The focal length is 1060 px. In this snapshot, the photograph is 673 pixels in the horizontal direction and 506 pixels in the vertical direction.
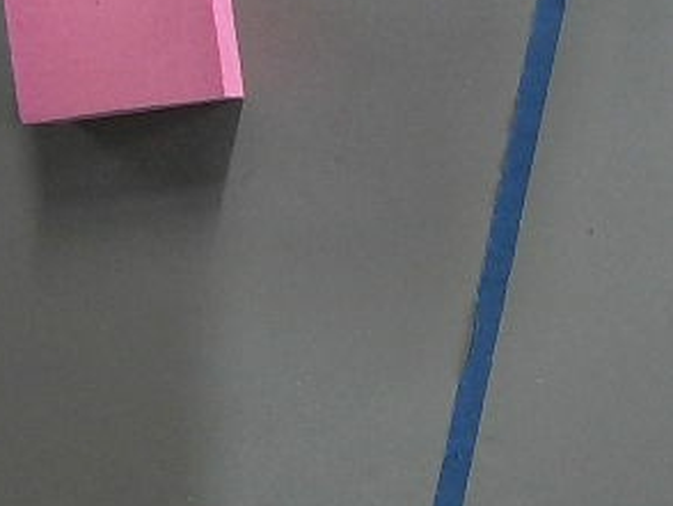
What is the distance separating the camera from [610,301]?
1.236ft

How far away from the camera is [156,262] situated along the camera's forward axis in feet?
1.229

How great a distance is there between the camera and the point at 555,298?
14.82 inches

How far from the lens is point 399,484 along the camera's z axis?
38.5 centimetres

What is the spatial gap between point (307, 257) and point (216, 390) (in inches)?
2.24

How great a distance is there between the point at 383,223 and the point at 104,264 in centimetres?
9.9

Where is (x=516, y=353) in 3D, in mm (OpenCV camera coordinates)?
(63, 35, 379)

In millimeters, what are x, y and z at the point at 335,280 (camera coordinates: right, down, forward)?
(0, 9, 375)

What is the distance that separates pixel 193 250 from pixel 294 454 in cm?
8.0

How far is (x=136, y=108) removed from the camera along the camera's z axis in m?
0.309

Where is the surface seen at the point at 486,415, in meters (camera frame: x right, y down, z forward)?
(0.053, 0.057, 0.382)

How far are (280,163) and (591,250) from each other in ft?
0.373

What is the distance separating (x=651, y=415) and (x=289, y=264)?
138mm

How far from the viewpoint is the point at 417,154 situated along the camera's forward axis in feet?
1.214

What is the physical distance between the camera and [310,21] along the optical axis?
1.195 ft

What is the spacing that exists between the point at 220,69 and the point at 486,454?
170mm

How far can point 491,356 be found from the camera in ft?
1.244

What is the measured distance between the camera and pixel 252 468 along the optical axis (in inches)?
15.11
